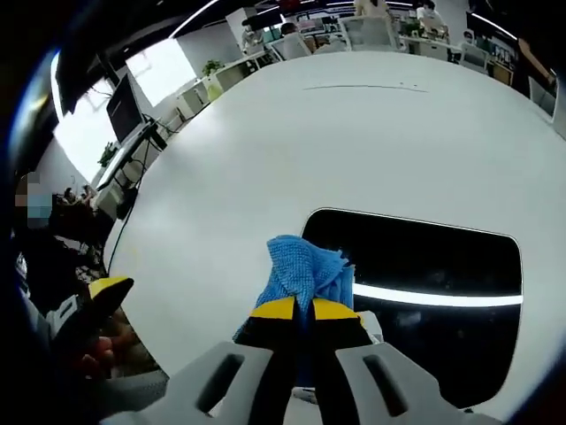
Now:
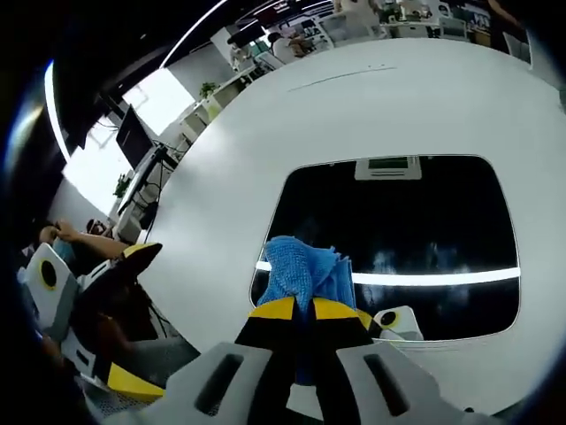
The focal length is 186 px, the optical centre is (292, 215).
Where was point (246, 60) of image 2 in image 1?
[256, 45]
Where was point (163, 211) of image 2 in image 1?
[143, 198]
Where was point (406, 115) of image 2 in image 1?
[443, 161]
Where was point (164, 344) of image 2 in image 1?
[145, 376]
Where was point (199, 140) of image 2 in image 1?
[193, 122]
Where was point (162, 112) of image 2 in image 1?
[161, 83]
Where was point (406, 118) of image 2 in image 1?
[443, 165]
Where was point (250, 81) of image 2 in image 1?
[257, 67]
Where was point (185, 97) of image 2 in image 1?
[187, 72]
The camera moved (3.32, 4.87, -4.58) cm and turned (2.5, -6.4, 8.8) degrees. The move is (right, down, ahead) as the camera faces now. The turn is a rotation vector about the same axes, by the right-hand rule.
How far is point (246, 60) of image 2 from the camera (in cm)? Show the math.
Match in image 1: (256, 45)
Lens distortion: too large to triangulate
Depth ≈ 293.3 cm
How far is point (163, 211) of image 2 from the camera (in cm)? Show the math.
Match in image 1: (143, 198)
Lens distortion: too large to triangulate
Depth ≈ 43.1 cm
